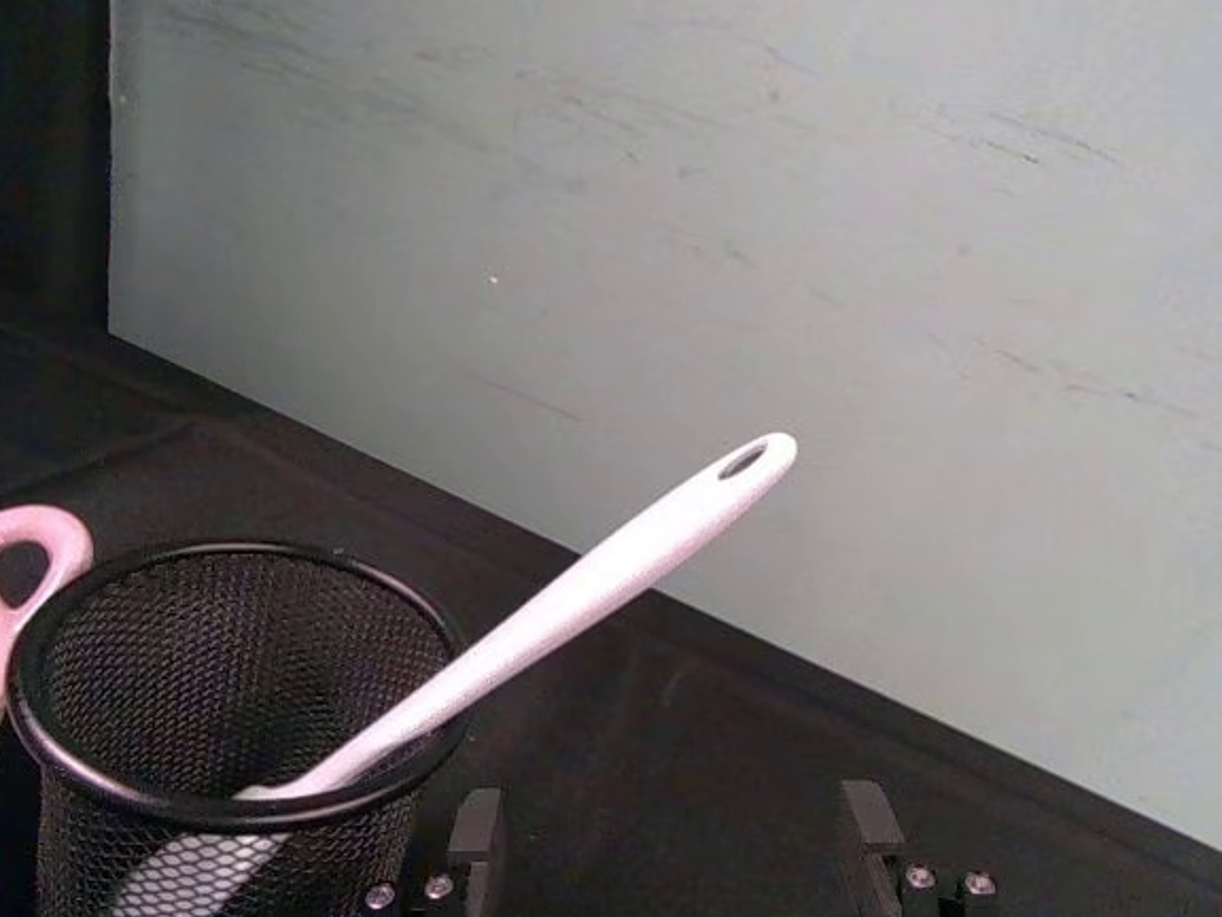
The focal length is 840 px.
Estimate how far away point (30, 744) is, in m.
0.141
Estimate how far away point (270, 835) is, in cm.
14.5
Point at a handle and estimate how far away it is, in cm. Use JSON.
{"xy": [669, 533], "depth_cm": 15.8}
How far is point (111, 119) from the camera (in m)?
0.787
